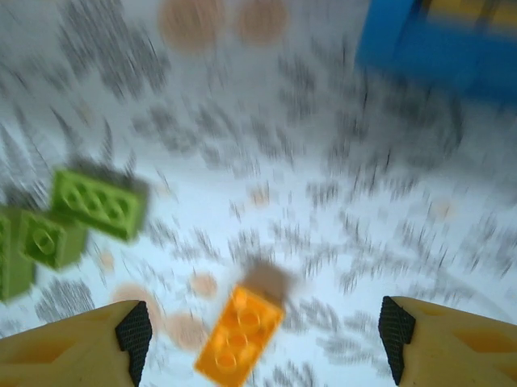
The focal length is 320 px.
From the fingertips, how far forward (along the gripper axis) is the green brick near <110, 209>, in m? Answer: around 0.110 m
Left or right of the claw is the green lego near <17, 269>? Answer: left
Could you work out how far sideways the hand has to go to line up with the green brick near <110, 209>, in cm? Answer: left: 9.7 cm
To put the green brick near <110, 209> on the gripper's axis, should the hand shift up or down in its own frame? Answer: down
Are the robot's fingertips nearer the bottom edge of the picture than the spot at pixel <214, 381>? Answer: no
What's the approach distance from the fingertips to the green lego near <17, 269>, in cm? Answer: around 10.7 cm
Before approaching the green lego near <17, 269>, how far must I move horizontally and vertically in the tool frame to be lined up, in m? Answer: left: 0.171 m; down: 0.069 m
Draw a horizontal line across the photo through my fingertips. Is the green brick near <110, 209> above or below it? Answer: above
